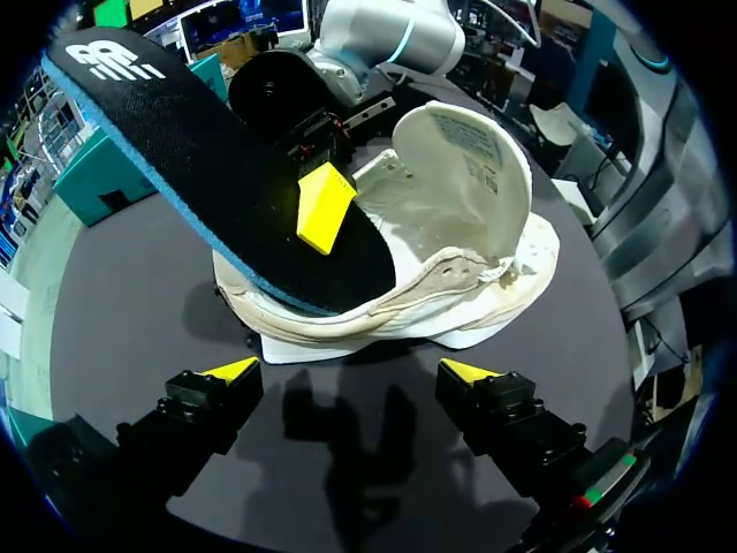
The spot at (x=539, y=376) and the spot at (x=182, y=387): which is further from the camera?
The spot at (x=539, y=376) is deeper.
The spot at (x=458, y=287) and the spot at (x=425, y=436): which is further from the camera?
The spot at (x=425, y=436) is deeper.
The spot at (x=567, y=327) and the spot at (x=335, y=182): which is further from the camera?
The spot at (x=567, y=327) is deeper.
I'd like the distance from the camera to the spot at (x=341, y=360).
Approximately 184 mm.
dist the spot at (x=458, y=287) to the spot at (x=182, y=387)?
They're about 124 mm apart.
